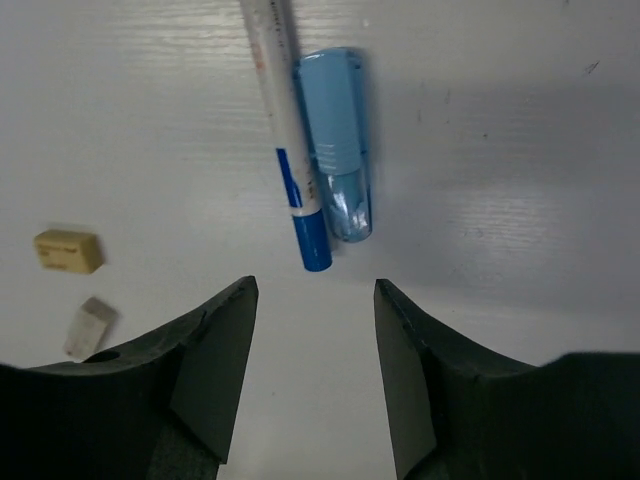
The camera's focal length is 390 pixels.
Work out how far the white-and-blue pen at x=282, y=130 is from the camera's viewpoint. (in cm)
16.4
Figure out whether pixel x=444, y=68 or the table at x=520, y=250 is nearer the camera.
pixel x=444, y=68
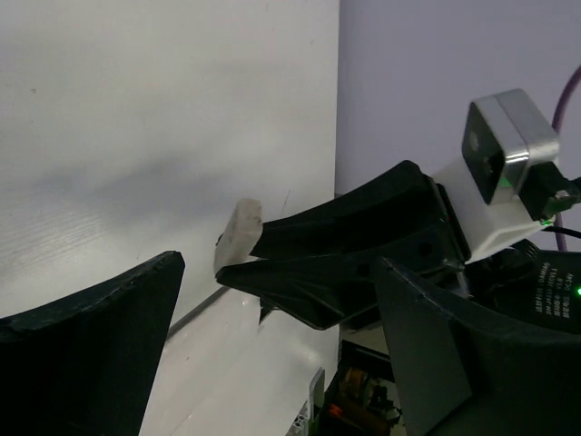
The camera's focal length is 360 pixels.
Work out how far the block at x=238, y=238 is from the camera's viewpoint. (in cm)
19.8
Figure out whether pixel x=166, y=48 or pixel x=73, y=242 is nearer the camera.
pixel x=73, y=242
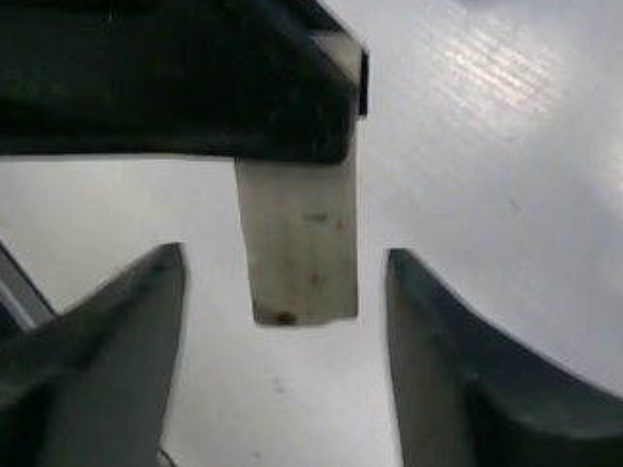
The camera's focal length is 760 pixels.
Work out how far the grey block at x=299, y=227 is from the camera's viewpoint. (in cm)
13.5
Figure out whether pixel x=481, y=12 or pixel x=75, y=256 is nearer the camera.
pixel x=481, y=12
